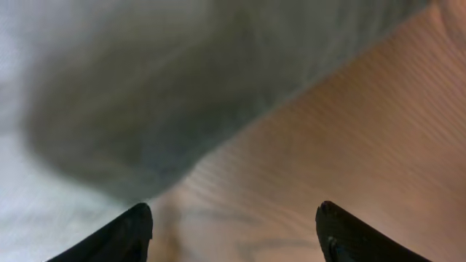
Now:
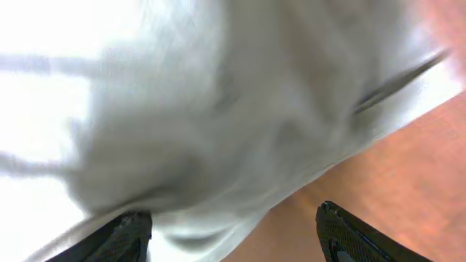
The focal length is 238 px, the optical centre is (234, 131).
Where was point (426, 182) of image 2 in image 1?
out of view
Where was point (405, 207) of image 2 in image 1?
out of view
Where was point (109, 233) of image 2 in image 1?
on the gripper
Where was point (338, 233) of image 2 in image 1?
on the gripper
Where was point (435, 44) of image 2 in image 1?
out of view
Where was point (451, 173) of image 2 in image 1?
out of view
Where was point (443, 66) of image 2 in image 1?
out of view
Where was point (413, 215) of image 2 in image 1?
out of view
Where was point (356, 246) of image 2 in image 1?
on the gripper
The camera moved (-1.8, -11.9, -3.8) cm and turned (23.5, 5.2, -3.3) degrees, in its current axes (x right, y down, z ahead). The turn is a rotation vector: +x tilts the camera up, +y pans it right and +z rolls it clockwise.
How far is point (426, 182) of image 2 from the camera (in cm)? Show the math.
Match in image 1: out of view, so can't triangulate
Estimated depth ≈ 20.3 cm
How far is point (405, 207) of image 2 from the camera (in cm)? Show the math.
Match in image 1: out of view, so can't triangulate
Estimated depth ≈ 20.1 cm
